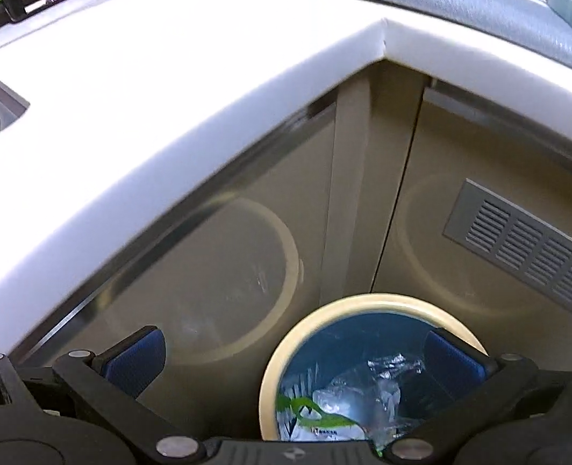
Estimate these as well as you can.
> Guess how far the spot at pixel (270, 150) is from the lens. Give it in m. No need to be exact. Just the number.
0.26
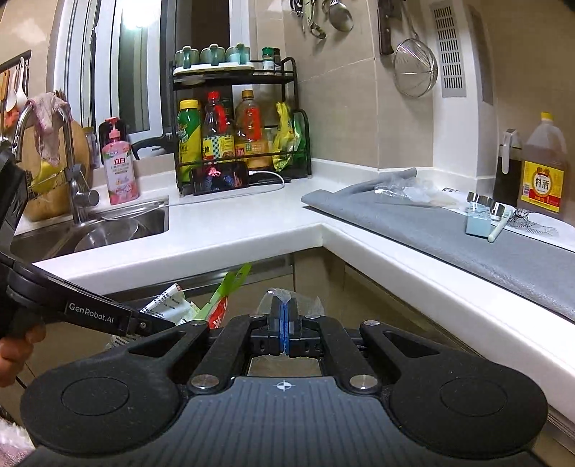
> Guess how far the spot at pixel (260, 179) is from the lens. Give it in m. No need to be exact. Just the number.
0.76
